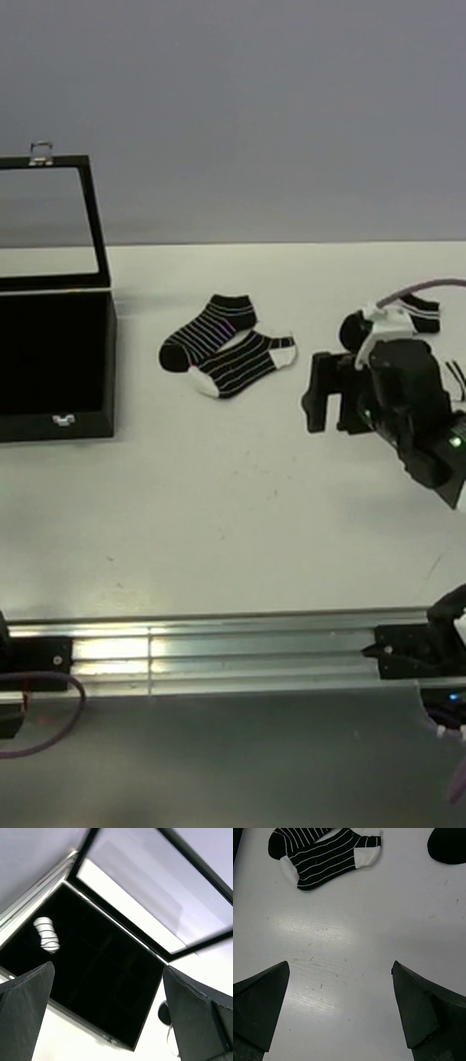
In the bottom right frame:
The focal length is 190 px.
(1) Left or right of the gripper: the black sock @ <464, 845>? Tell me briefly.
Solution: Should be right.
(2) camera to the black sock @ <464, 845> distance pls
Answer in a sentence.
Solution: The black sock @ <464, 845> sits about 12.4 inches away.
